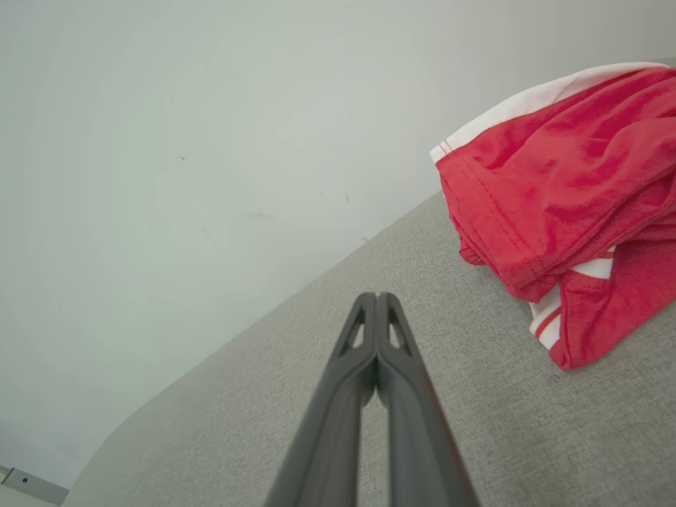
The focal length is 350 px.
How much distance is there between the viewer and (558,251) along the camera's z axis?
0.145 m

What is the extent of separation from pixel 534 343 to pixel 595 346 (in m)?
0.034

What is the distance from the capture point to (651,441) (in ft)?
0.408

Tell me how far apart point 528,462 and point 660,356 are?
78mm

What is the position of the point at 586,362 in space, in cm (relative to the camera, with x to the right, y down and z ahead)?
(12.2, 5.4, 15.5)

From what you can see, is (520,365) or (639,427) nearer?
(639,427)

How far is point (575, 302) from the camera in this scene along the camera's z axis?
14.6 cm

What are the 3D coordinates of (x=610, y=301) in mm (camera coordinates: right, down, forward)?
(132, 24, 153)

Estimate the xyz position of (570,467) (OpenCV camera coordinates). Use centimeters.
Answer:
(10.2, 9.5, 13.9)

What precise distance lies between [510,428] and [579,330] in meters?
0.062

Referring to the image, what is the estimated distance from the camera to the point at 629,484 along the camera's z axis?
0.122 metres

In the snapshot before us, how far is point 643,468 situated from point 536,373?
2.35 inches

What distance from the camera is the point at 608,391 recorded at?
146mm

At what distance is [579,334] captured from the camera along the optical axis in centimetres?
14.9

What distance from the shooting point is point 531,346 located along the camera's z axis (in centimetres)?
18.5

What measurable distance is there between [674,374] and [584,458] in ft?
0.179

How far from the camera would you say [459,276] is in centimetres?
26.3

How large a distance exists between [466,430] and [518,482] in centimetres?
3.6

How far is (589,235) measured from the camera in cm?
13.9
